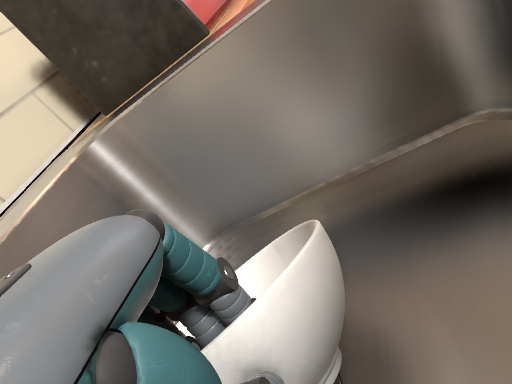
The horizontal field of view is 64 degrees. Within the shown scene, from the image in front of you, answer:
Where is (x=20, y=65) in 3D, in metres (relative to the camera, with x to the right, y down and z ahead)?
(-0.308, -0.165, 0.535)

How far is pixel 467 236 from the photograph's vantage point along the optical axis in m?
0.262

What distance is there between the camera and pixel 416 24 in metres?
0.310

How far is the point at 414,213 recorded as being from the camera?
0.306 meters

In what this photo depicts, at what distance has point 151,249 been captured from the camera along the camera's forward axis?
4.81 inches

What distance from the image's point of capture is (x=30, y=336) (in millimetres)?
78

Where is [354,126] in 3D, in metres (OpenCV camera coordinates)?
(0.088, -0.059, 0.368)

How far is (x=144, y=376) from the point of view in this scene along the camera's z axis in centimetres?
8.9

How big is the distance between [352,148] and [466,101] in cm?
10.0

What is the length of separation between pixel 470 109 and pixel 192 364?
324 millimetres

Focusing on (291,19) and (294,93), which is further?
(294,93)

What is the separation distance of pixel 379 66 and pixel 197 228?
0.845 ft

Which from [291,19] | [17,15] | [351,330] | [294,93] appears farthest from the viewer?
[17,15]

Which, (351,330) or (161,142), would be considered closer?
(351,330)

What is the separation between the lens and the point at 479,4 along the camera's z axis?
27.8 cm

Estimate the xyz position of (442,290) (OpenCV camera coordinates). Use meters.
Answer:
(0.112, 0.059, 0.246)

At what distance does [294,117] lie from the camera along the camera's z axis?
37.5 cm

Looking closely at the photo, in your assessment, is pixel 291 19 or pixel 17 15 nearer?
pixel 291 19

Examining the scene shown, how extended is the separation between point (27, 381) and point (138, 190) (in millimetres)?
377

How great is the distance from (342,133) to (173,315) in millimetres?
250

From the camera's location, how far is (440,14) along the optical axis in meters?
0.301

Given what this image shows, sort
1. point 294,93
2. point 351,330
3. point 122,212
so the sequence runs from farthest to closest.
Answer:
point 122,212, point 294,93, point 351,330

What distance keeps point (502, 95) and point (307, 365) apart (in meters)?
0.257
